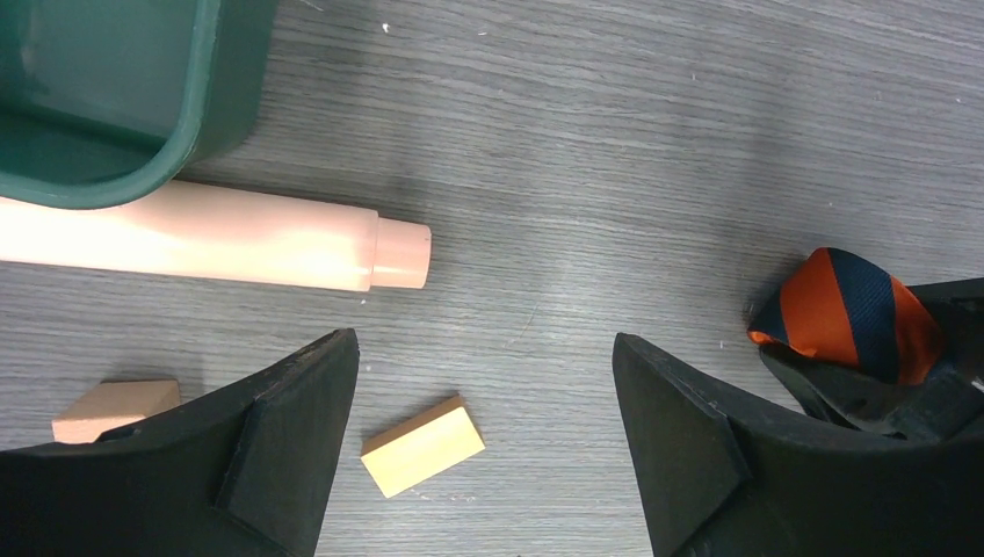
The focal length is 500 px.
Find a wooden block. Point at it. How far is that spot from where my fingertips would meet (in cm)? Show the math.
Where the fingertips would meet: at (481, 341), depth ~ 14.9 cm
Wooden block: at (435, 440), depth ~ 22.0 cm
Ahead = object depth - fingertip depth = 22.0 - 14.9 = 7.1 cm
Right of the fingertips ~ -2.2 cm
Down from the fingertips ~ 5.2 cm
Distance = sqrt(ahead**2 + right**2 + down**2) = sqrt(7.1**2 + (-2.2)**2 + 5.2**2) = 9.1 cm
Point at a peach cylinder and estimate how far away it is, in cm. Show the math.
Position in the image: (196, 231)
Edge pixels: (211, 277), (218, 187)
Span in pixels = sqrt((218 - 211)**2 + (277 - 187)**2) = 90 px
Physical span ~ 3.1 cm
Depth = focal length * physical span / span in pixels = 500 * 3.1 / 90 = 17.2 cm
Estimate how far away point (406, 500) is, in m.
0.240
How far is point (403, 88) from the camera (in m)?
0.193
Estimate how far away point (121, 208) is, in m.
0.157
